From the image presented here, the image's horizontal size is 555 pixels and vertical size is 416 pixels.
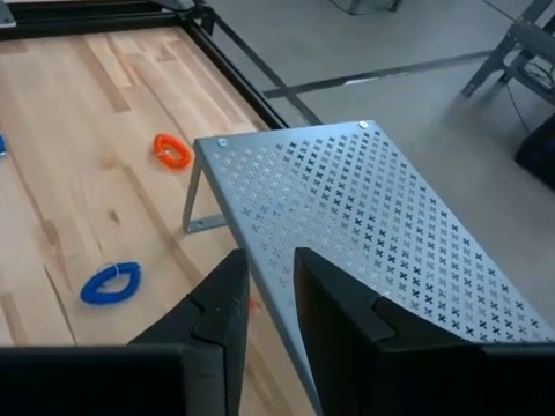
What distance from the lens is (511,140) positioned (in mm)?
2635

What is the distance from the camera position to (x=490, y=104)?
2860mm

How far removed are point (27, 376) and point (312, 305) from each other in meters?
0.06

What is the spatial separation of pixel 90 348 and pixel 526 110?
11.453ft

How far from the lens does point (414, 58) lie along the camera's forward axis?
3000mm

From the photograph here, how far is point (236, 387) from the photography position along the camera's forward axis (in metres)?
0.08

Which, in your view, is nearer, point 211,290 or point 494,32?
point 211,290

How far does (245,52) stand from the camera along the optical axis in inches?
92.38

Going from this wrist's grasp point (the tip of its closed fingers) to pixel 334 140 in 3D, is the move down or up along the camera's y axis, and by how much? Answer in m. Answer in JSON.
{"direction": "up", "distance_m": 0.087}

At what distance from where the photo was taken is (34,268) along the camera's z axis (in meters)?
0.35

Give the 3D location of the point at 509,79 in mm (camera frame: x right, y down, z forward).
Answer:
(1774, -992, 3051)

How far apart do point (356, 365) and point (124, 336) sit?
33.1 centimetres

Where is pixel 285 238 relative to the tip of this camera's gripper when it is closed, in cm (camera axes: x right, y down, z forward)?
(0.5, 0.6, 18.7)

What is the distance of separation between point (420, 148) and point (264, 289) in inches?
86.34

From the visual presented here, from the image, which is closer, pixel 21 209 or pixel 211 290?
pixel 211 290

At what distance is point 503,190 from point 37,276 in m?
2.43

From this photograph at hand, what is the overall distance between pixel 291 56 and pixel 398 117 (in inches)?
30.94

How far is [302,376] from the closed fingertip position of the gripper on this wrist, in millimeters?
159

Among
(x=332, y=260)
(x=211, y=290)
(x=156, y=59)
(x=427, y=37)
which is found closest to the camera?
(x=211, y=290)

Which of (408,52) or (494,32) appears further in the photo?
(494,32)

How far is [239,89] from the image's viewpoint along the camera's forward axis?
2.046ft

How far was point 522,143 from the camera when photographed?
2485 millimetres

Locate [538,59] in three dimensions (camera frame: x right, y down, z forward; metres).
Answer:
(1.784, -1.022, 2.745)

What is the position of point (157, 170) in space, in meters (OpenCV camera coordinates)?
(-0.154, -0.048, 0.472)

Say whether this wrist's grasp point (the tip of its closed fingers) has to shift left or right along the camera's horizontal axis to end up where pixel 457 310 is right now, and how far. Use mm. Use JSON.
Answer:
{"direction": "right", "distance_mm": 139}

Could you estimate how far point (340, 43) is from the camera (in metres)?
2.80

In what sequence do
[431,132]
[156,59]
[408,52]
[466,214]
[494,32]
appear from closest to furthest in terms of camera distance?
[156,59]
[466,214]
[431,132]
[408,52]
[494,32]
